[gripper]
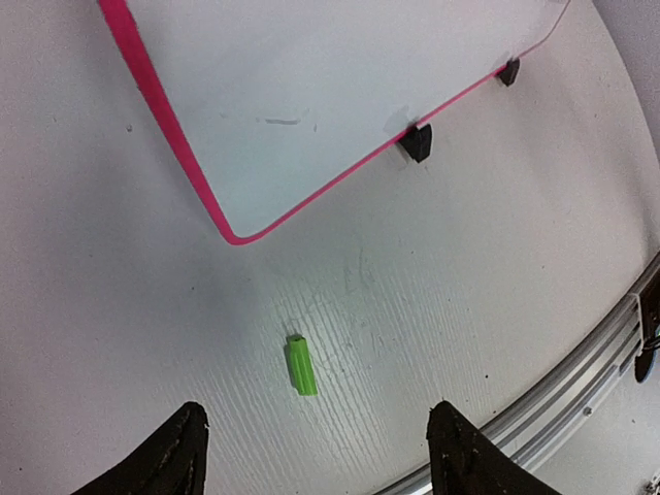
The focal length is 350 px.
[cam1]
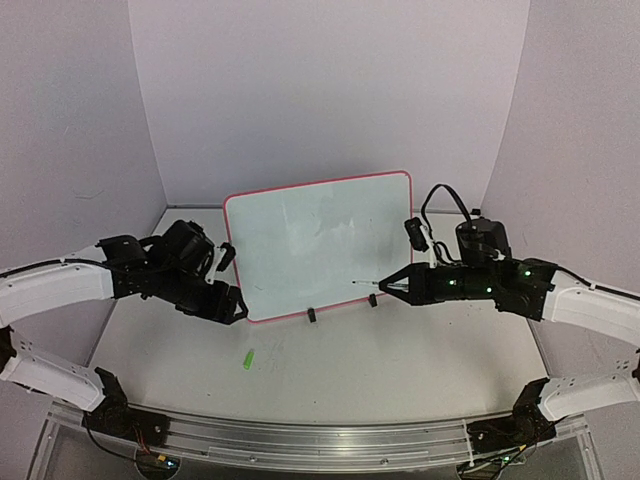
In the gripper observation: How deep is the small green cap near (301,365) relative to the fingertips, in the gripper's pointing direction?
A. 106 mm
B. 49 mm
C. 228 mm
A
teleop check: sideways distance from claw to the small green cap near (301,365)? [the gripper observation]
Left: 14 mm
